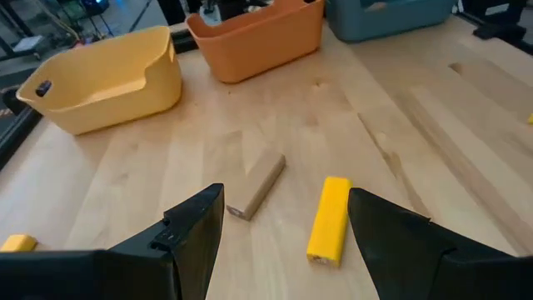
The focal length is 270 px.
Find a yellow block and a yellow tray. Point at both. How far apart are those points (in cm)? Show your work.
Yellow block: pixel (326, 241), depth ≈ 20.8 cm
Yellow tray: pixel (112, 79), depth ≈ 47.4 cm
Gap across the image ≈ 37.8 cm
Depth gap = 47.4 - 20.8 = 26.6 cm
Total distance = sqrt(gap across the image^2 + depth gap^2) = sqrt(37.8^2 + 26.6^2) = 46.2 cm
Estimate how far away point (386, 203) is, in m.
0.088
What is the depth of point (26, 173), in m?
0.365
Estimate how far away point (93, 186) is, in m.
0.321
